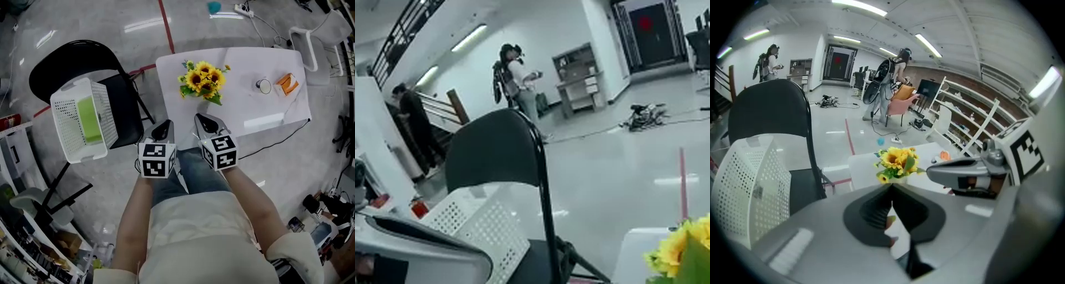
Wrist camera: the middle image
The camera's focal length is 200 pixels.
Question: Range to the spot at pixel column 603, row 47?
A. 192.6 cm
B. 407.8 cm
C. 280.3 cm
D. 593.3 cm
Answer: B.

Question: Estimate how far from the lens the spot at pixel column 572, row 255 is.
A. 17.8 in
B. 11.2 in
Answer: A.

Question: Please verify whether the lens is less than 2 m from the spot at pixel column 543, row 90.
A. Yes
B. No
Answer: B.

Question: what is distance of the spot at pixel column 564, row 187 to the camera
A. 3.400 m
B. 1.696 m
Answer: B.

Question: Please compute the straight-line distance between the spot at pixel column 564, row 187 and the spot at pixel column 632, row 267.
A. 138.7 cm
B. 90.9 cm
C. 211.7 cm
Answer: A.

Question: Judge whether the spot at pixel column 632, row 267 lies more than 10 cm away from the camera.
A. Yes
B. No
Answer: A.

